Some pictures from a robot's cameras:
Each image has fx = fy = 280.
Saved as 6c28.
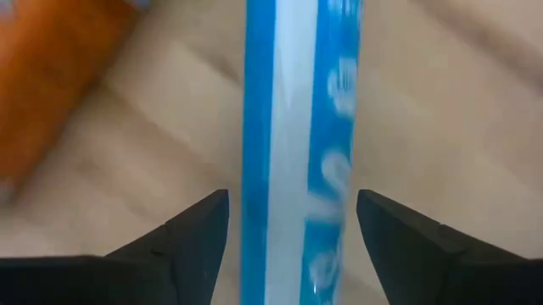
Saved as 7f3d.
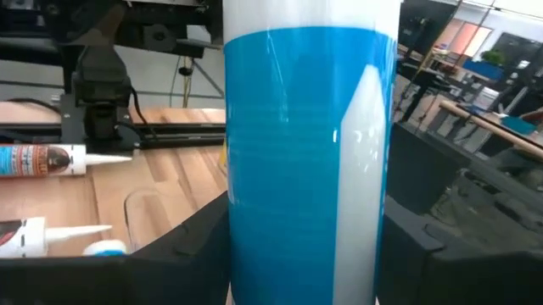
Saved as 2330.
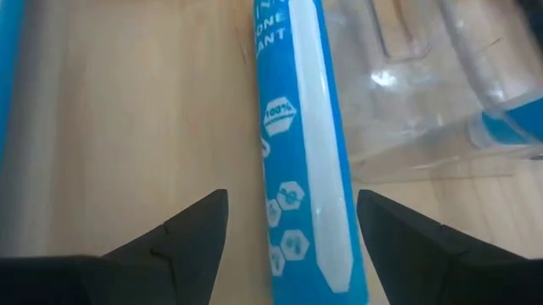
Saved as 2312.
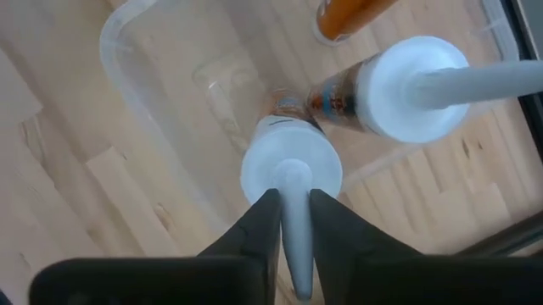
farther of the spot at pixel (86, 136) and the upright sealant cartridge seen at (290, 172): the spot at pixel (86, 136)
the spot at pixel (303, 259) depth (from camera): 0.09 m
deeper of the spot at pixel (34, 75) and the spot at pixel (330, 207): the spot at pixel (34, 75)
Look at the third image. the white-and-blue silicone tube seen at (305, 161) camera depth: 0.13 m
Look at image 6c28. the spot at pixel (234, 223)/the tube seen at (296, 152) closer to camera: the tube seen at (296, 152)
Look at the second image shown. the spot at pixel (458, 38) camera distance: 3.77 m
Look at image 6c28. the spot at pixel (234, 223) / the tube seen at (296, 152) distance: 0.08 m
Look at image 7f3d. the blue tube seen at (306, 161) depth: 0.07 m
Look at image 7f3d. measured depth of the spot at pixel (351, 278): 0.08 m
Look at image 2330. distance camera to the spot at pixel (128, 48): 0.16 m
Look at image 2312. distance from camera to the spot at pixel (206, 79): 0.33 m
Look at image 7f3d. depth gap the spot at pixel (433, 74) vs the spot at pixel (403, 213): 2.56 m
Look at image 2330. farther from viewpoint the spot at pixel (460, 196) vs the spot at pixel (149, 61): the spot at pixel (460, 196)
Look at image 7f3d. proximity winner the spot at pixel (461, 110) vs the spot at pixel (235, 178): the spot at pixel (235, 178)
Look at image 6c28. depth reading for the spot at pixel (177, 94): 0.15 m
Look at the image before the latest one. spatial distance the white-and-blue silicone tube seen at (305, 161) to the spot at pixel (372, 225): 0.05 m
